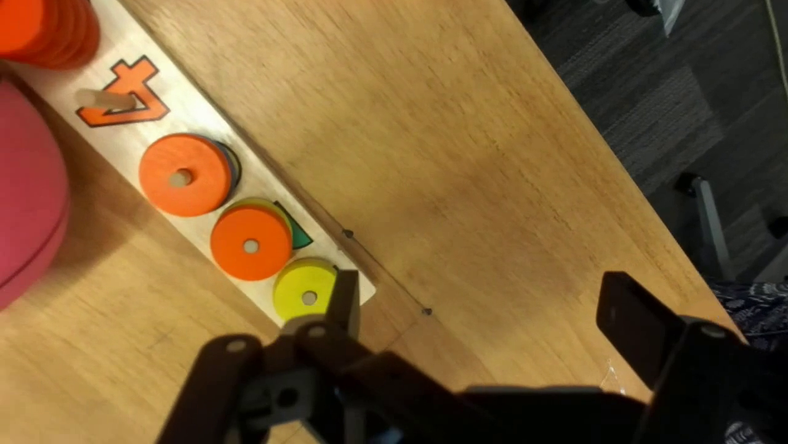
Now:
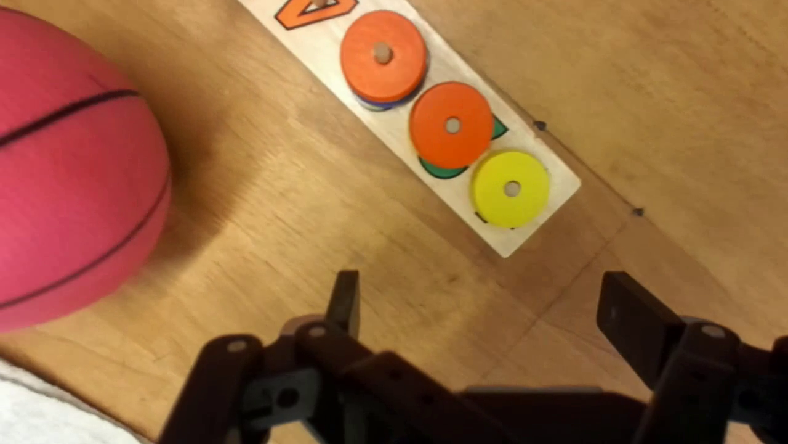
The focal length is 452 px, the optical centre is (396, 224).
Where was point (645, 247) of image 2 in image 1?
[431, 340]
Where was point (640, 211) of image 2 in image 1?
[429, 310]
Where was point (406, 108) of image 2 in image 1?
[215, 214]
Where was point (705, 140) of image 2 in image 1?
[485, 257]
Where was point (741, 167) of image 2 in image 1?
[512, 281]
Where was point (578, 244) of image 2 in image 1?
[376, 335]
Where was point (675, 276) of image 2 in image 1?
[454, 363]
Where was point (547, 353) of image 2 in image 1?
hidden
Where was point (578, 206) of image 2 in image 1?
[377, 304]
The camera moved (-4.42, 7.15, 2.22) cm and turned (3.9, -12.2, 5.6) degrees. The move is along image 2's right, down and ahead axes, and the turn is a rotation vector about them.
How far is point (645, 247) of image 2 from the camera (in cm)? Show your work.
Match in image 1: (431, 340)
Lens distortion: small
With the camera's turn undone = (431, 340) rotated by (-3.9, 12.2, -5.6) degrees = (546, 370)
Disparity in y = 370 - 247 = 123 px
Pixels from centre = 370 - 224 = 146 px
Depth = (focal length × move down - pixels from centre × move ahead) / disparity = (452 × 7.15 - 146 × 2.22) / 123 = (3231.8 - 324.12) / 123 = 2907.68 / 123 = 23.6 cm
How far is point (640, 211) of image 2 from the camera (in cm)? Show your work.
Match in image 1: (429, 310)
Lens distortion: small
With the camera's turn undone = (429, 310) rotated by (-3.9, 12.2, -5.6) degrees = (541, 338)
Disparity in y = 338 - 211 = 127 px
Pixels from centre = 338 - 224 = 114 px
Depth = (focal length × move down - pixels from centre × move ahead) / disparity = (452 × 7.15 - 114 × 2.22) / 127 = (3231.8 - 253.08) / 127 = 2978.72 / 127 = 23.5 cm
